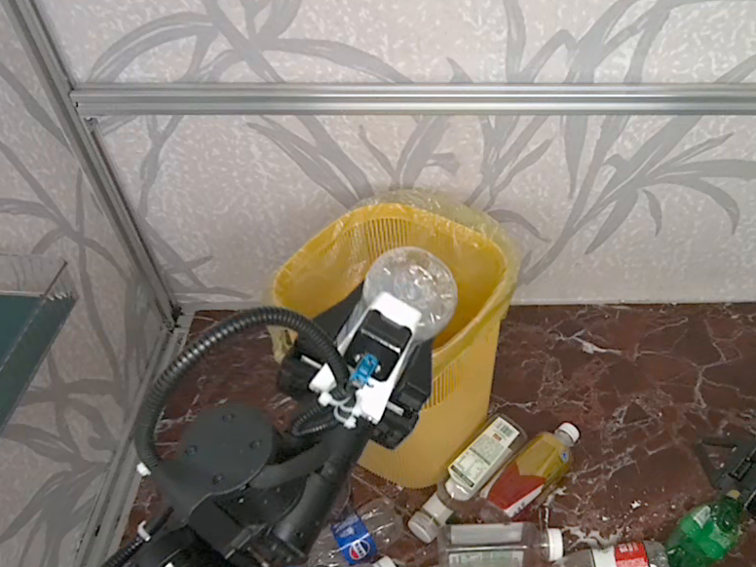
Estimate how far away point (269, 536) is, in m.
0.440
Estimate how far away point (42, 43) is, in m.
0.880
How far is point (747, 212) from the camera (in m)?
1.138
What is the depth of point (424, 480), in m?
0.992
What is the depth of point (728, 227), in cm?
116.5
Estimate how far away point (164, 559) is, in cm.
44.6
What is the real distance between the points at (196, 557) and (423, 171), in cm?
75.6
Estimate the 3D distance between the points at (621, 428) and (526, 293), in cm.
31.1
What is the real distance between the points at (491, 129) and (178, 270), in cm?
58.2
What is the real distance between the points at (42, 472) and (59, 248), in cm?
30.2
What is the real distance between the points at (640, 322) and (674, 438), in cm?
24.0
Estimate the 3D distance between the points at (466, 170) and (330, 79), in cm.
23.0
